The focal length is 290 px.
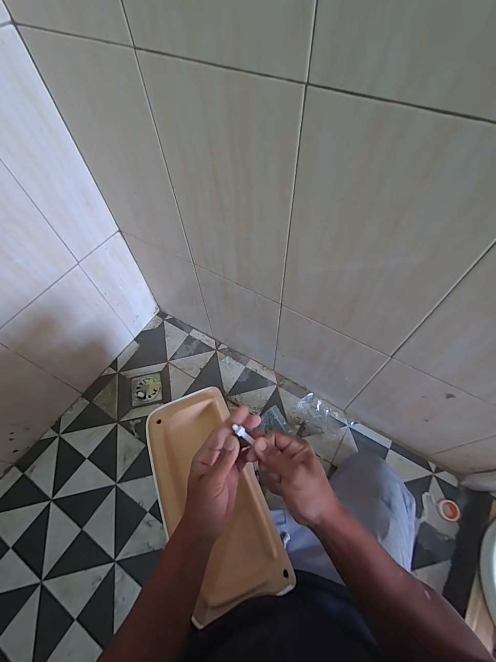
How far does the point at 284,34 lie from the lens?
0.951ft

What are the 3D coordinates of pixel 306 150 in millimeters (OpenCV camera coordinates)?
(74, -227, 363)

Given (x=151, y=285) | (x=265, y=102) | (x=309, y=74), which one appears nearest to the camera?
(x=309, y=74)

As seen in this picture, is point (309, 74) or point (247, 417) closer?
point (309, 74)

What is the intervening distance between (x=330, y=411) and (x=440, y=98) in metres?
0.805

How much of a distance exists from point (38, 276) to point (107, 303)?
22.7 centimetres

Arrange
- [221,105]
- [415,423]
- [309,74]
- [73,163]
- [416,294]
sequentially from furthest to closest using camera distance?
1. [415,423]
2. [73,163]
3. [416,294]
4. [221,105]
5. [309,74]

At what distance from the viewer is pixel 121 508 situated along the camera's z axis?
805 mm

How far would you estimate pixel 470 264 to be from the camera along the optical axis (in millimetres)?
358

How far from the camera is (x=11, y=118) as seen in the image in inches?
20.09

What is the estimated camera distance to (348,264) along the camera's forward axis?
46.3 centimetres

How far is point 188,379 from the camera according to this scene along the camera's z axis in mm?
999

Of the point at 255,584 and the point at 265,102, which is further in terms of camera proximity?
the point at 255,584

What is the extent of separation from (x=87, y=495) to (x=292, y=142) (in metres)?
0.983

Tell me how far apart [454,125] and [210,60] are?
0.933 ft

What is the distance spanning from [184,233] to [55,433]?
76.3 centimetres

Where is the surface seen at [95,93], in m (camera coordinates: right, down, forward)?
(-0.259, -0.402, 0.488)

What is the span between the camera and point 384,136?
12.16 inches

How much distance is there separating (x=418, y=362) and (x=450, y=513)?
0.525m

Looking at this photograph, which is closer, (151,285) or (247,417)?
(247,417)

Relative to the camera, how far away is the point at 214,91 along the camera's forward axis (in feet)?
1.210

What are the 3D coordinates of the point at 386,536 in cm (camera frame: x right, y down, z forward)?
(26.6, 39.4, 55.4)

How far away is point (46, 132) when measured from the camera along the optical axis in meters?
0.560
